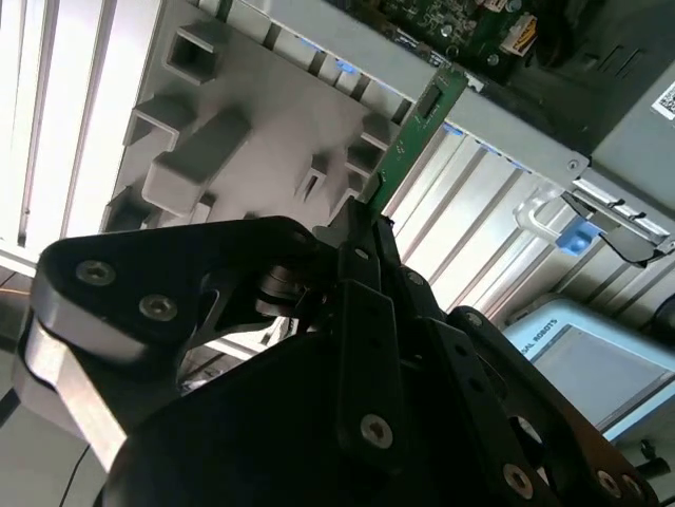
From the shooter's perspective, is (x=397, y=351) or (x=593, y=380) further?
(x=593, y=380)

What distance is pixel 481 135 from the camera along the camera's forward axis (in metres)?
0.186

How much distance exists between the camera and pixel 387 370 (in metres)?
0.080

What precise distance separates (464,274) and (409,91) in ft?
0.938

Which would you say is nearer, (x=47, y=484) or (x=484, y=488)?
(x=484, y=488)

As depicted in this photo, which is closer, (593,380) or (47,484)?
(593,380)

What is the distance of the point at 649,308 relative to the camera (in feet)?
1.449

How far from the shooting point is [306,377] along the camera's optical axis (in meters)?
0.078

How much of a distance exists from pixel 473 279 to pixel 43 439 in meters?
1.847

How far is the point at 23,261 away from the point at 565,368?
1.976ft

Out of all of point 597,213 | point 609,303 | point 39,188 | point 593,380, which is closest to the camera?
point 597,213

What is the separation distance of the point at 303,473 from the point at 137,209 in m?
0.389

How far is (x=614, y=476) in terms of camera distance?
85 mm

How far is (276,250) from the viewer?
0.108 metres

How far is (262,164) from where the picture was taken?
1.213ft

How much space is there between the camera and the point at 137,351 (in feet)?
0.226

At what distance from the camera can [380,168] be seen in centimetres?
16.2

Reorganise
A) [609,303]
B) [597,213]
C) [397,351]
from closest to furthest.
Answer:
[397,351] < [597,213] < [609,303]

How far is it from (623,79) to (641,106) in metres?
0.022

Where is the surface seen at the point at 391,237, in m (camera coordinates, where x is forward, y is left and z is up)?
(0.152, -0.020, 0.005)

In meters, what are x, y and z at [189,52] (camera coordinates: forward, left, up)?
(0.305, 0.108, 0.145)

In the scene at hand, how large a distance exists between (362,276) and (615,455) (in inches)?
2.78

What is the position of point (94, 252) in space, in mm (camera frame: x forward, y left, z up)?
(79, 46, -1)
